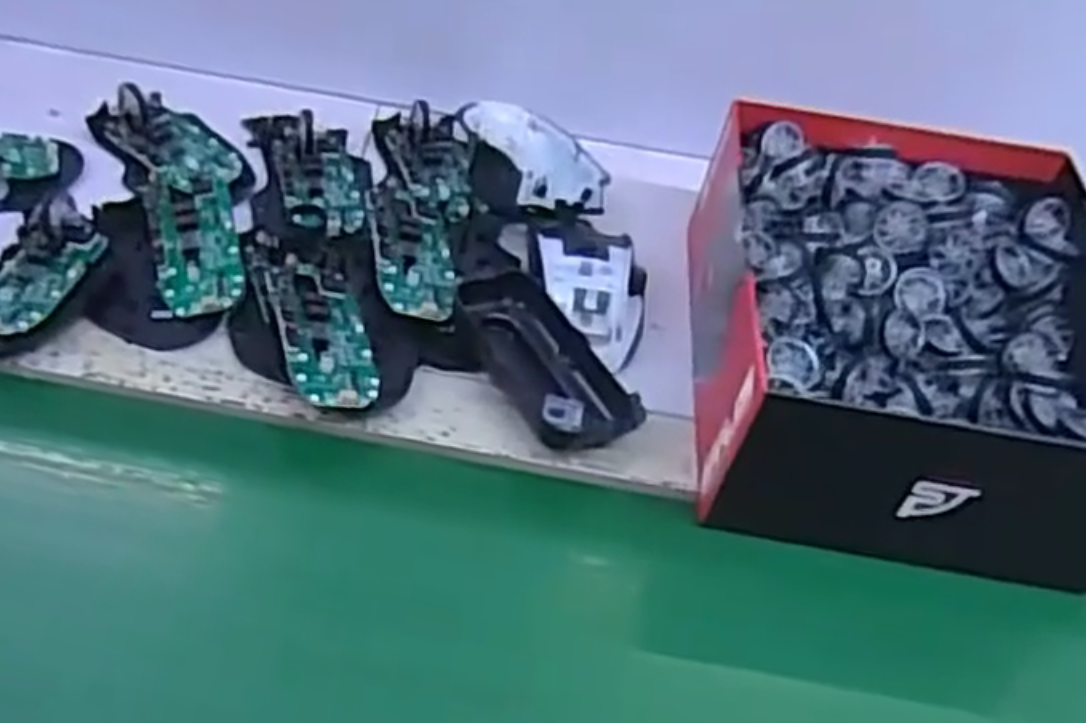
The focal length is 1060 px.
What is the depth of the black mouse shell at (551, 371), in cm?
54.9
